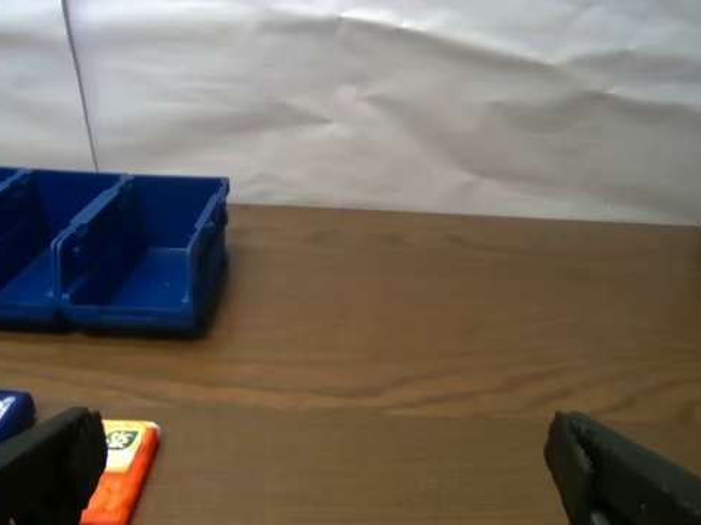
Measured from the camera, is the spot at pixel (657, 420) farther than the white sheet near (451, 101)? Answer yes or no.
no
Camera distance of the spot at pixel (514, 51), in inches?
about 20.3 inches
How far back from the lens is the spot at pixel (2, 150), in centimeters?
about 55.0 centimeters
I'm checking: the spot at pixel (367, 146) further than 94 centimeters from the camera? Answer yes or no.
no
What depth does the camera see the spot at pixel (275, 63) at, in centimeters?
about 51.2 centimeters
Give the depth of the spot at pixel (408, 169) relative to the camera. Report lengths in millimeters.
about 576 millimeters
